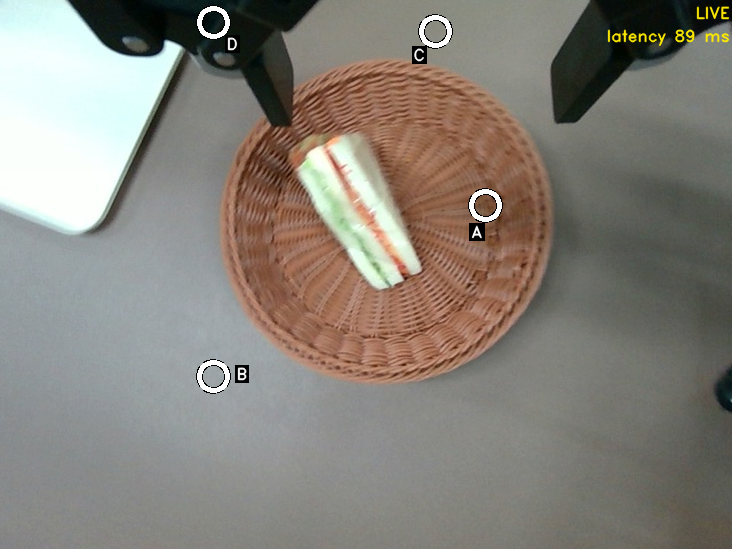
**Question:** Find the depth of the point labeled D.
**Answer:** 9.3 cm

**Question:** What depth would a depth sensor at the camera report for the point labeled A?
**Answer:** 42.4 cm

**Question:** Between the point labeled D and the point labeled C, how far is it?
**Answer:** 44.4 cm

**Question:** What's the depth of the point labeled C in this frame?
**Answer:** 47.2 cm

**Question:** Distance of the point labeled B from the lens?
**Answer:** 43.8 cm

